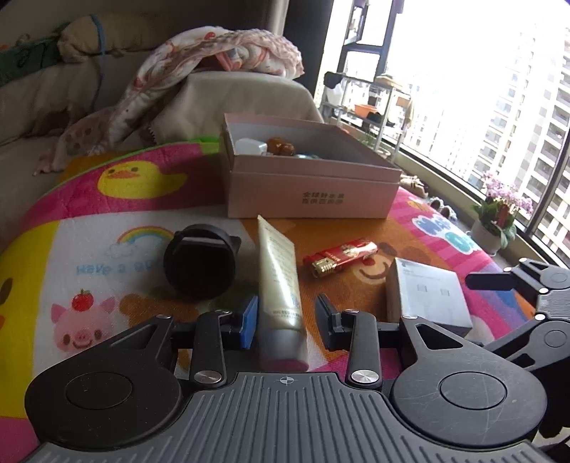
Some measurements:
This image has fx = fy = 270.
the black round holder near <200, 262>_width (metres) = 0.048
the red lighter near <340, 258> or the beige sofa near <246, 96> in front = red lighter
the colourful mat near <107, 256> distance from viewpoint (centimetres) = 18.7
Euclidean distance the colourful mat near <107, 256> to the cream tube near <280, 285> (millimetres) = 151
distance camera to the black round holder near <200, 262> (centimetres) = 16.8
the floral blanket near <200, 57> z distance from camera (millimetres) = 405
